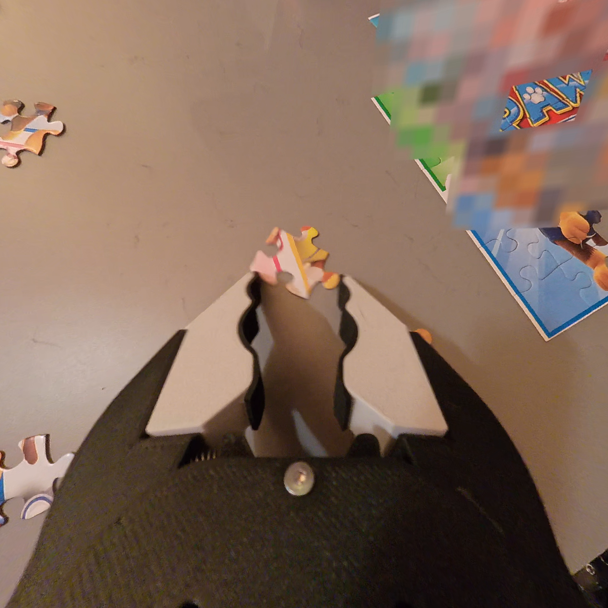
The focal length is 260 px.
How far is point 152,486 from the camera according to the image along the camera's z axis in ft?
0.171

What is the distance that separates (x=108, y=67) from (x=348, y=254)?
0.216 meters

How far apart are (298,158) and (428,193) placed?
0.089 m

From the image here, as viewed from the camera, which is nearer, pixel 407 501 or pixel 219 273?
pixel 407 501

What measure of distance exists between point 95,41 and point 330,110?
0.583 feet

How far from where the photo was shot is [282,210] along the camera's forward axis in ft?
0.536

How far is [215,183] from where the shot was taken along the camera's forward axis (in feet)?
0.543

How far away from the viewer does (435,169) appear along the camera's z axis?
174 mm

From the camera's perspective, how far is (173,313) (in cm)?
14.7

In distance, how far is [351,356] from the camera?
8.3 centimetres

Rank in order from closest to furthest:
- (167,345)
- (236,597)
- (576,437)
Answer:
(236,597)
(167,345)
(576,437)

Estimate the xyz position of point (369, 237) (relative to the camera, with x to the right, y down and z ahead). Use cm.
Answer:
(4.2, -4.2, 16.2)

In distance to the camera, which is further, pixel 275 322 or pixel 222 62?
pixel 222 62

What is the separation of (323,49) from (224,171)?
12.6 cm

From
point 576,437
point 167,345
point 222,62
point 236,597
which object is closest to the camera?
point 236,597

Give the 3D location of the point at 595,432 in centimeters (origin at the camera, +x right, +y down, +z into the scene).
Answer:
(16.1, 7.1, 14.1)

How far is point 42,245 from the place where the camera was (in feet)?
0.499

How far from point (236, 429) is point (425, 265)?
0.467 feet

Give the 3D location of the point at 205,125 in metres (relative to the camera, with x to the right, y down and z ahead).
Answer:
(-0.067, -0.121, 0.174)

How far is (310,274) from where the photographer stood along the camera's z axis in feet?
0.509

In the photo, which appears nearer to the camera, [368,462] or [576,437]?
[368,462]

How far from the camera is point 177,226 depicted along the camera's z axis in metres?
0.158

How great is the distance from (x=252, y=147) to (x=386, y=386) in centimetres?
17.2
